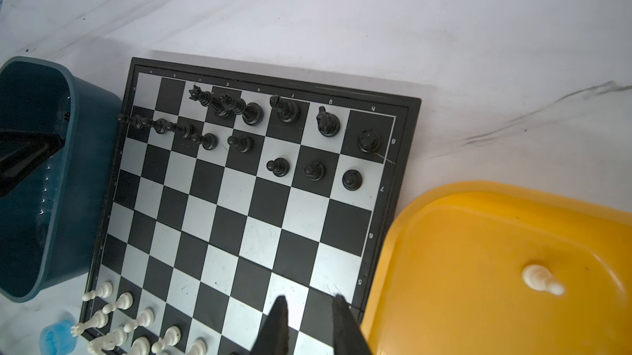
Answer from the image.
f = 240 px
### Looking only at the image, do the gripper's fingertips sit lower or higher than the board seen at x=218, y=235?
The gripper's fingertips are lower in the image.

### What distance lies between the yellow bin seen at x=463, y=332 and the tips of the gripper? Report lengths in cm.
Around 15.6 centimetres to the yellow bin seen at x=463, y=332.

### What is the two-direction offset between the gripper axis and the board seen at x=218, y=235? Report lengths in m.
Aligning the claw with the board seen at x=218, y=235 in the gripper's frame takes 0.083 metres left and 0.065 metres down.

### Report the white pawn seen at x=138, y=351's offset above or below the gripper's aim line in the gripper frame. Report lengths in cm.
For the arm to point straight at the white pawn seen at x=138, y=351, its up/down shift in the gripper frame is 17.3 centimetres down.

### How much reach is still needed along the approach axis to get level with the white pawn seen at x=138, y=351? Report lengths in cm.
That'd be 7.9 centimetres.

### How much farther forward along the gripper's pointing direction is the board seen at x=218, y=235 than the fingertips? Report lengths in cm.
11.8 centimetres in the pointing direction.

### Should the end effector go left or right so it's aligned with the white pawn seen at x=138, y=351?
Pretty sure it's left.

